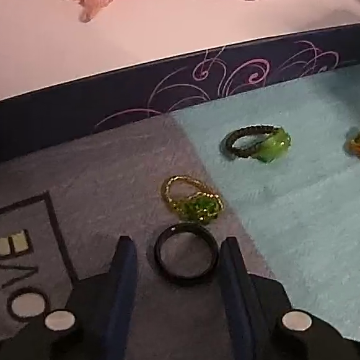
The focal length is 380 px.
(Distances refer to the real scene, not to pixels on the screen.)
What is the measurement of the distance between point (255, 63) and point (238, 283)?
10.7 centimetres

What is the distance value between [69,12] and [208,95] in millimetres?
116

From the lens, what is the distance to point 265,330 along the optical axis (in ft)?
0.260

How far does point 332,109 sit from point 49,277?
150mm

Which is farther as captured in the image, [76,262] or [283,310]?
[76,262]

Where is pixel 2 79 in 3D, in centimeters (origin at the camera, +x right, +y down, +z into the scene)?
(-9.2, -5.0, 17.7)

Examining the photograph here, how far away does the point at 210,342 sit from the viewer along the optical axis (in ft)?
0.374

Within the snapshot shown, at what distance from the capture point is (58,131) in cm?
14.9

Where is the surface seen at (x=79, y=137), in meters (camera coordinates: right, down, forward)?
(-0.043, -0.018, 0.158)

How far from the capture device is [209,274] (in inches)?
5.01

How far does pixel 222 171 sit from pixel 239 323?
78 mm

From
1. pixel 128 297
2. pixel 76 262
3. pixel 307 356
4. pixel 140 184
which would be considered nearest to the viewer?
pixel 307 356

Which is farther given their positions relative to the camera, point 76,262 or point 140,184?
point 140,184

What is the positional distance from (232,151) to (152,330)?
78 millimetres

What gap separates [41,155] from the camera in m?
0.153

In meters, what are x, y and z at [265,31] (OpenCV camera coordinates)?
(0.052, -0.089, 0.213)

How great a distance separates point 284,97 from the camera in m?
0.180

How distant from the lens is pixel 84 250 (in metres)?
0.130

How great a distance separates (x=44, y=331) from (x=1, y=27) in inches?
7.91

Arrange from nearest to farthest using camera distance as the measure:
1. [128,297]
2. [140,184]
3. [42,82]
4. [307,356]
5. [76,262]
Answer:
1. [307,356]
2. [128,297]
3. [76,262]
4. [140,184]
5. [42,82]

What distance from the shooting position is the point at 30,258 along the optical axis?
4.99 inches

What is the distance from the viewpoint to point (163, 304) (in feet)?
0.397

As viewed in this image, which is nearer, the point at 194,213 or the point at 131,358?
the point at 131,358
